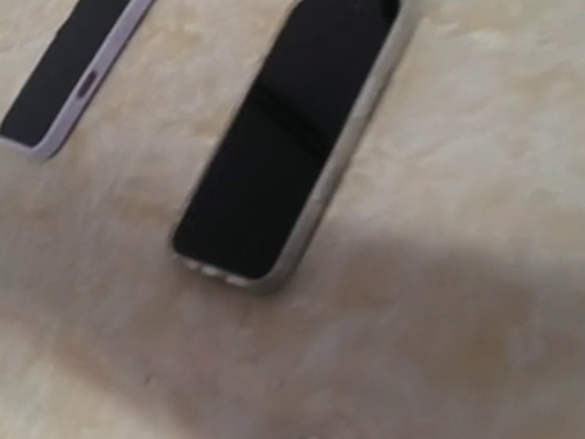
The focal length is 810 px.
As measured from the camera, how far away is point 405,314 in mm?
293

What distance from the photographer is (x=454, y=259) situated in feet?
0.958

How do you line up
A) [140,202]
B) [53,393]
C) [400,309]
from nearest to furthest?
[400,309] < [53,393] < [140,202]

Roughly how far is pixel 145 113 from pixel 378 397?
0.239 m

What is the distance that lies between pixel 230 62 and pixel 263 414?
0.201 meters

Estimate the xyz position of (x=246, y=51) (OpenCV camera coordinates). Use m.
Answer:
(-0.024, -0.089, 0.425)

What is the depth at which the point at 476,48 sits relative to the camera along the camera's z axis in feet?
1.094

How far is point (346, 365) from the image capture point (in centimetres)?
29.6

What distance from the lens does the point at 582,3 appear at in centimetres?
31.2

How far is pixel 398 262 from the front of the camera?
1.003 ft

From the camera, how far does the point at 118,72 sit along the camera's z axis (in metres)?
0.492

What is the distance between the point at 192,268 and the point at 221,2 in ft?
0.579

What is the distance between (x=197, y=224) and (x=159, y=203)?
48 mm

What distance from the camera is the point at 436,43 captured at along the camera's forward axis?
13.68 inches

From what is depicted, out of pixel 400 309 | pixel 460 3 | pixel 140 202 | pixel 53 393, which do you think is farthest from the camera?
pixel 140 202

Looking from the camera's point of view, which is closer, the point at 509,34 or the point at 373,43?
the point at 509,34

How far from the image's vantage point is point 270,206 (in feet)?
1.128

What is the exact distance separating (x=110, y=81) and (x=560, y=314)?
0.330 metres

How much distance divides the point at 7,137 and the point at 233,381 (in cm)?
27.7

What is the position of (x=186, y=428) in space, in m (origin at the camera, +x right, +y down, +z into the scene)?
(-0.044, 0.086, 0.326)

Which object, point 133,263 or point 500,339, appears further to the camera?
point 133,263

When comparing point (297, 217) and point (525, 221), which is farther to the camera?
point (297, 217)

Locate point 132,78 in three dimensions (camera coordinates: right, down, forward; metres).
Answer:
(-0.096, -0.085, 0.479)
